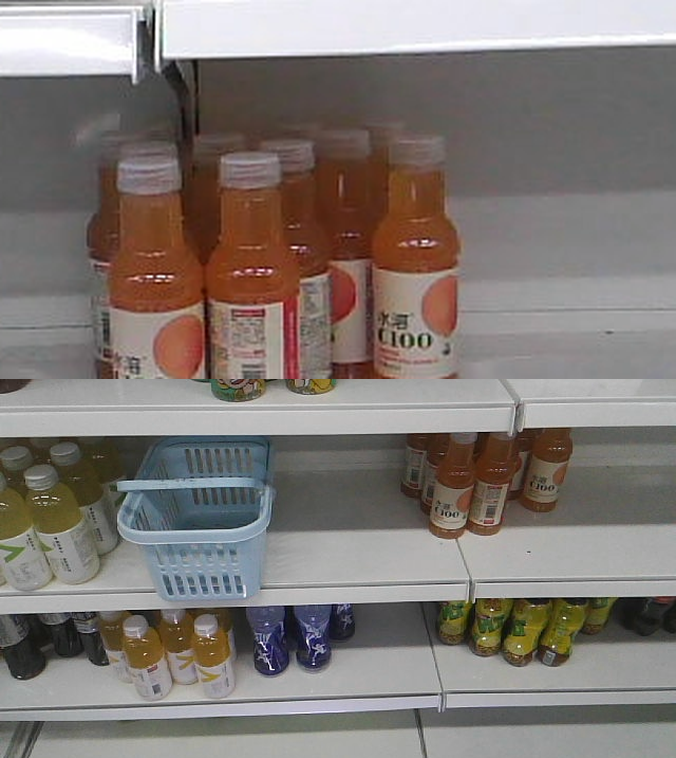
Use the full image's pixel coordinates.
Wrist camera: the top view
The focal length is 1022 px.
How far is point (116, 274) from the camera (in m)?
0.66
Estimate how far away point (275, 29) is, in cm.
48.5
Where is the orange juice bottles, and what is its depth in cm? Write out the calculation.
Position in the image: (267, 301)
Opposite edges: (210, 303), (298, 301)
Apparent size = sqrt((298 - 210)^2 + (303 - 301)^2) = 88 px
Actual size: about 5.8 cm
Depth = focal length * actual size / apparent size = 1022 * 5.8 / 88 = 67.4 cm
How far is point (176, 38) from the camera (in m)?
0.49
